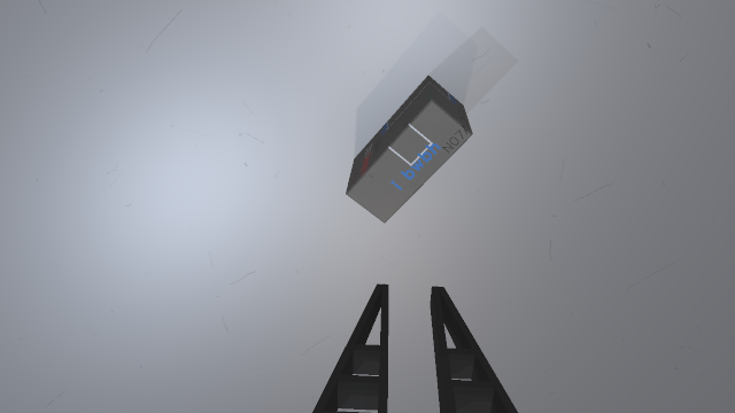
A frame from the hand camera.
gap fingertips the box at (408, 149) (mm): 133
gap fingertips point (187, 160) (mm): 240
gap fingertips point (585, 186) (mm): 225
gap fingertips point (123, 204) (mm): 283
